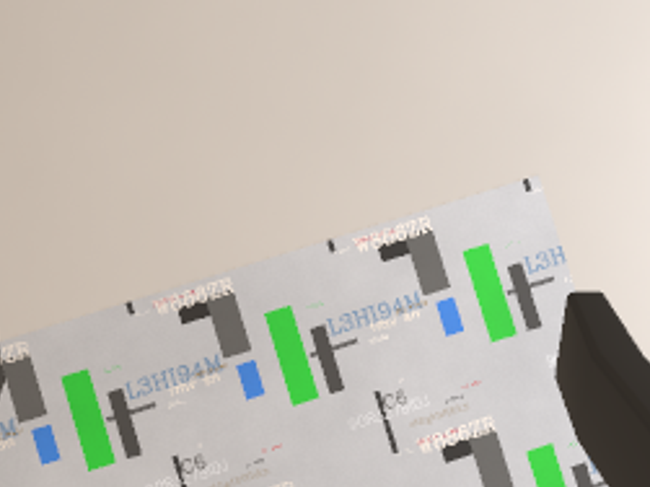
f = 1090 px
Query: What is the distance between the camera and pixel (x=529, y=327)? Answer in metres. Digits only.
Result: 0.382
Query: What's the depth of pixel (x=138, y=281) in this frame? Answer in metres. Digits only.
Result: 0.372
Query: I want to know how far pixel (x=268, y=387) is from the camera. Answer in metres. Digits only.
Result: 0.374
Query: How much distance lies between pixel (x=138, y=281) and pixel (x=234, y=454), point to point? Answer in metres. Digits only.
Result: 0.067
